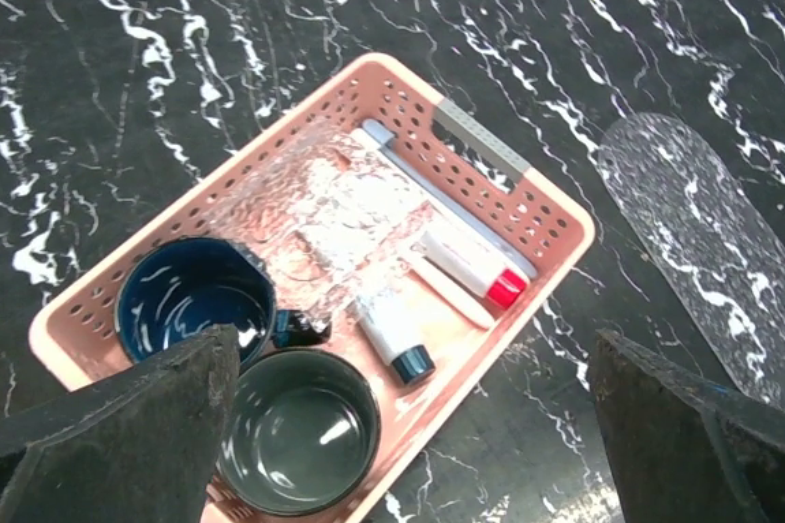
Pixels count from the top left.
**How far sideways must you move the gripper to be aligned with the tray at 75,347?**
Left by 20 cm.

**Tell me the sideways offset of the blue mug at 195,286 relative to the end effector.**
Left by 15 cm.

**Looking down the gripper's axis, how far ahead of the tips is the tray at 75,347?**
Approximately 11 cm.

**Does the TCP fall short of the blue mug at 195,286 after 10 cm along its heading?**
Yes.

